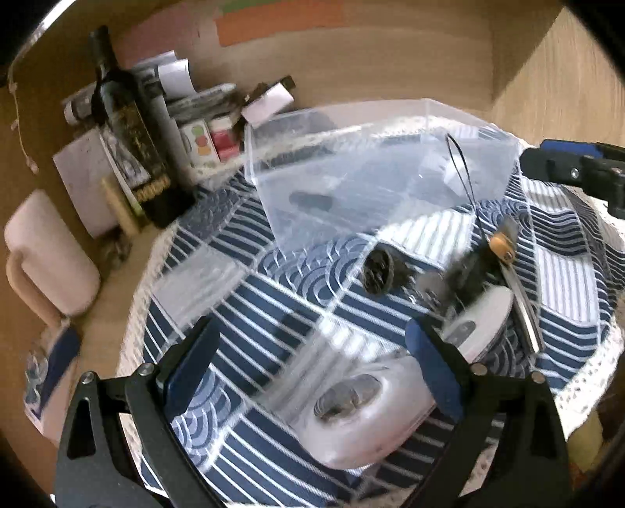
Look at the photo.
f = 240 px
Taking depth into account, the spot at pixel x=297, y=273 and the spot at pixel x=156, y=358 are 4.9 inches apart.
The spot at pixel x=211, y=330 is at a depth of 3.9 inches.
The camera is separated from the spot at pixel x=420, y=74 by 12.3 inches.
Along the camera's viewing axis, the spot at pixel x=156, y=358 is 5.3 inches out.
The distance separating the spot at pixel x=420, y=74 and the spot at pixel x=480, y=133 is roughly 8.7 inches.
Measured from the camera, the closer of the spot at pixel x=391, y=108 and the spot at pixel x=480, y=133 is the spot at pixel x=480, y=133.
Between the spot at pixel x=297, y=273 and the spot at pixel x=194, y=243, the one lying at greater depth is the spot at pixel x=194, y=243.
